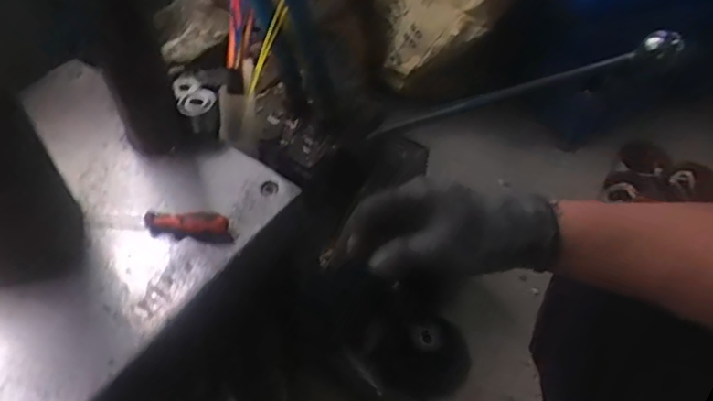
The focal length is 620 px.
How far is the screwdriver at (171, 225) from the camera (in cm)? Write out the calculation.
Opposite edges: (90, 225), (229, 227)
Real span across the line of sight ≈ 13.9 cm
Span in the image = √((229 − 90)² + (227 − 225)²) = 139 px
Depth = focal length × real span / span in the image = 620 × 13.9 / 139 = 62.0 cm
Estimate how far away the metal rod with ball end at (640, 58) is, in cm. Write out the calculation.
Opposite edges: (375, 136), (674, 32)
Real span across the line of sight ≈ 30.1 cm
Span in the image = √((674 − 375)² + (136 − 32)²) = 317 px
Depth = focal length × real span / span in the image = 620 × 30.1 / 317 = 58.9 cm
